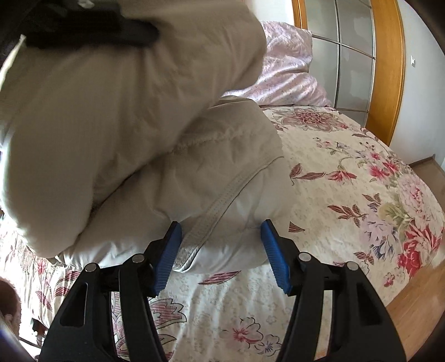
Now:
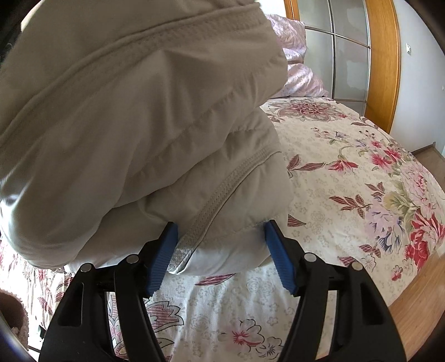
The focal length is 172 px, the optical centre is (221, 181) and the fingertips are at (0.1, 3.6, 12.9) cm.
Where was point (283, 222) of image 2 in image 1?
[284, 227]
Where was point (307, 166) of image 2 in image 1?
[308, 175]
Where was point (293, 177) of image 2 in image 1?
[294, 185]
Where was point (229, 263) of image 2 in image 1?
[232, 261]
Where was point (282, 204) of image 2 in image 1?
[283, 207]
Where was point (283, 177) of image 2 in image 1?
[285, 181]
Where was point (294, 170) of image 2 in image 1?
[296, 178]
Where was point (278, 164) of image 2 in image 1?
[280, 168]
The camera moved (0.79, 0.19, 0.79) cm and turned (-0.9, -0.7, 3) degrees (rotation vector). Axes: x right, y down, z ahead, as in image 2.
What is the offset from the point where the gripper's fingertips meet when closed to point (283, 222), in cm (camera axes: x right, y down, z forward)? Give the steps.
In image 1: (284, 227)
Lens distortion: small
Corrected for the turn = (284, 227) rotated by (0.9, 0.7, -3) degrees = (288, 221)
Shift in x = 288 - 283 = 5 px, too small to triangulate
Depth ~ 11.8 cm
Right of the camera ~ 4.5 cm
Down from the camera ~ 3.0 cm
From the fingertips = (right, down, depth) - fingertips = (4.5, 3.0, 11.8) - (0.1, 3.6, 12.9) = (4.4, -0.6, -1.1) cm
Between the fingers? maybe
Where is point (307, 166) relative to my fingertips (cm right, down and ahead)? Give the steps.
In image 1: (308, 175)
Lens distortion: small
Corrected for the turn = (308, 175) rotated by (0.9, 0.7, -3) degrees = (310, 168)
Shift in x = 310 - 307 = 3 px, too small to triangulate
Depth ~ 20.1 cm
Right of the camera ~ 11.1 cm
Down from the camera ~ -1.9 cm
From the fingertips = (right, down, depth) - fingertips = (11.1, -1.9, 20.1) - (0.1, 3.6, 12.9) = (11.0, -5.5, 7.2) cm
Between the fingers? no
